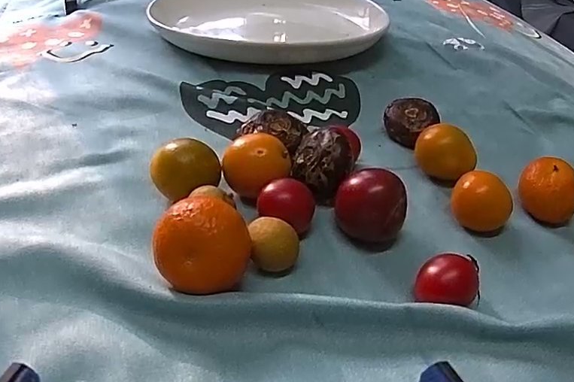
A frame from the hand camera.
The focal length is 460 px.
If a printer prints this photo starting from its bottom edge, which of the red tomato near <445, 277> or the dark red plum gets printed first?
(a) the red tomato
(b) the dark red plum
(a) the red tomato
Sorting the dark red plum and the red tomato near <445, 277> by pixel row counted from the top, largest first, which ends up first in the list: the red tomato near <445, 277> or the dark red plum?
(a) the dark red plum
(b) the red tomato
(b) the red tomato
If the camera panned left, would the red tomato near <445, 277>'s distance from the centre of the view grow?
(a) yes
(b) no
(a) yes
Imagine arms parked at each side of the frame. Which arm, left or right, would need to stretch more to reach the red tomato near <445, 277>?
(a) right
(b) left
(b) left
